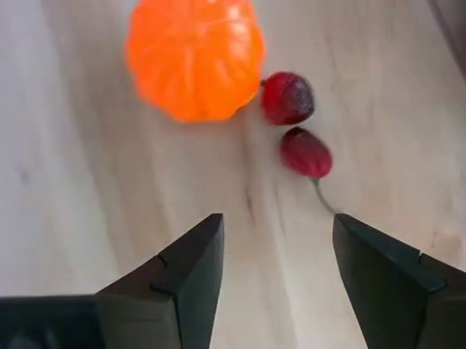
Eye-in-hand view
In 'from the camera, the small dark-red cherry at (x=287, y=93) is on the ___ of the orange toy pumpkin', which option is incorrect, right or left?
Options: left | right
Answer: left
To nest the orange toy pumpkin onto the small dark-red cherry at (x=287, y=93), which horizontal direction must the orange toy pumpkin move as the camera sees it: right or left?
Options: right | left
Answer: right
